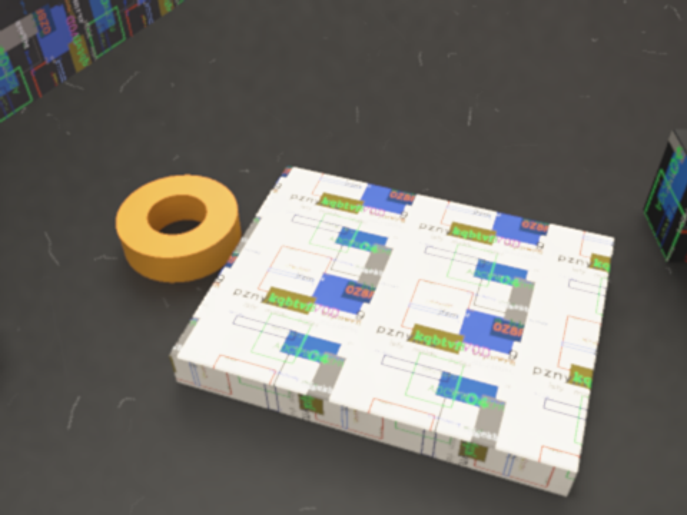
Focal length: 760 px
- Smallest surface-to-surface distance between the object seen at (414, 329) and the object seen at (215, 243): 0.010 m
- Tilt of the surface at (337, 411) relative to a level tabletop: 89°
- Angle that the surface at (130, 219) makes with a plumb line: 90°
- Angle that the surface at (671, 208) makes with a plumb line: 0°
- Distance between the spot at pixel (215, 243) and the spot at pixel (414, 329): 0.116 m
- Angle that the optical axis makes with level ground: 46°
